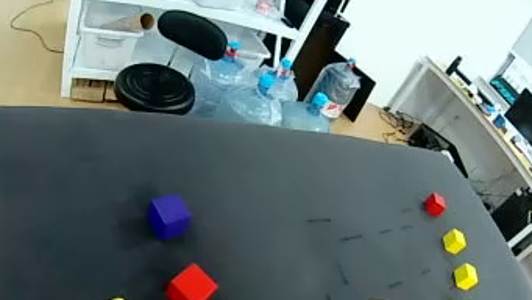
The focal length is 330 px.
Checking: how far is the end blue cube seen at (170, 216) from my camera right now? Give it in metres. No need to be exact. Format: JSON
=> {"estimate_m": 0.30}
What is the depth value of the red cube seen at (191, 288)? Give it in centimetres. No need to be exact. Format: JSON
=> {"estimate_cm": 26}
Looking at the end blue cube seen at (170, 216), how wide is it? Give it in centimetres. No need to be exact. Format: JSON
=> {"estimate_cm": 4}
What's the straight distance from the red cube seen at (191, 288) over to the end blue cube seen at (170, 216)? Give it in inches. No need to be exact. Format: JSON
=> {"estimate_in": 3}
